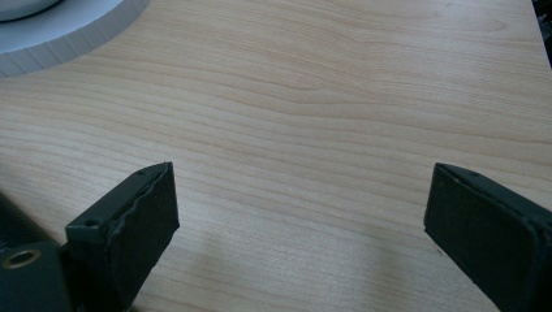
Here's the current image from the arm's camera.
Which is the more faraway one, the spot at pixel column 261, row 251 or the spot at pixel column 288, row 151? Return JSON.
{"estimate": "spot at pixel column 288, row 151"}
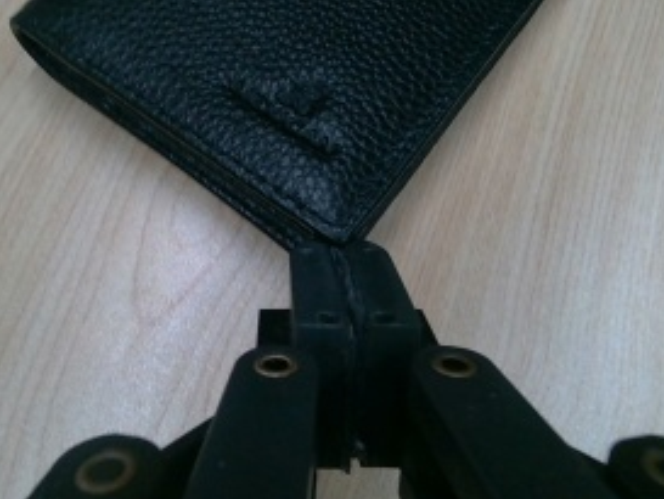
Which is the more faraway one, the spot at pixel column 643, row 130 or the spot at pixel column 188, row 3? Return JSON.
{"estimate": "spot at pixel column 643, row 130"}
